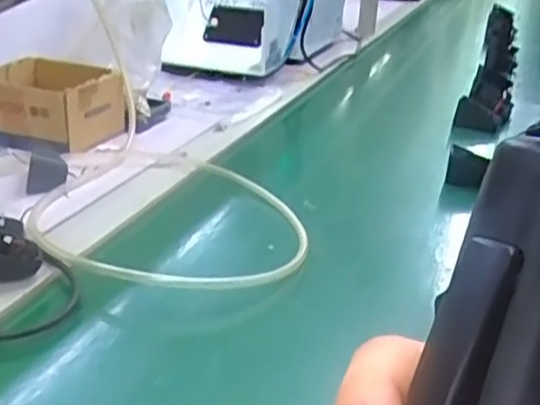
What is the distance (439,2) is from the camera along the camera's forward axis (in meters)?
2.438

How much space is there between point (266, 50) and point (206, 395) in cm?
75.8

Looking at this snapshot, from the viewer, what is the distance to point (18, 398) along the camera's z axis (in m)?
0.415

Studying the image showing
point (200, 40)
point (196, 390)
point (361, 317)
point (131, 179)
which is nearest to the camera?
point (196, 390)

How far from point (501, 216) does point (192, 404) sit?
31.7 centimetres

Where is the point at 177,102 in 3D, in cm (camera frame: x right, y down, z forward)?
(-13.9, -15.1, 99.8)

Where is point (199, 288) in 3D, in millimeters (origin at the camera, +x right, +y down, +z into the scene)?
(-54, 66, 509)

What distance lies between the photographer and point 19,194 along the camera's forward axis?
0.672 metres

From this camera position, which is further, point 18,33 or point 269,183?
point 269,183

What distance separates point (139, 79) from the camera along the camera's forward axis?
2.946 ft

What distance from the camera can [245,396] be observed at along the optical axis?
439mm

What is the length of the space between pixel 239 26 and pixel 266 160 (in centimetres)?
25.0

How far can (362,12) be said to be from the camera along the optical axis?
186.8 cm

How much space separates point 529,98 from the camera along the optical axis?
1.220 m

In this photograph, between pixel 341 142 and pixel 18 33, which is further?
pixel 341 142

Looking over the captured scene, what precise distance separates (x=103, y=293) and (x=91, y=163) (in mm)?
273

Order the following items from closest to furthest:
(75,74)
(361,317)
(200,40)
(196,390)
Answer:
(196,390) → (361,317) → (75,74) → (200,40)

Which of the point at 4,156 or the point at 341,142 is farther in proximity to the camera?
the point at 341,142

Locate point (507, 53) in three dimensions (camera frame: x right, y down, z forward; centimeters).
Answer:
(51.0, -31.9, 143.5)

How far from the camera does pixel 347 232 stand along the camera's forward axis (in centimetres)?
65.7

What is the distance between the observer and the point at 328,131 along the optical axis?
114.9 centimetres

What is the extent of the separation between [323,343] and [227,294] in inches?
3.20

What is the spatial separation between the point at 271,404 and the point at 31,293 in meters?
0.215
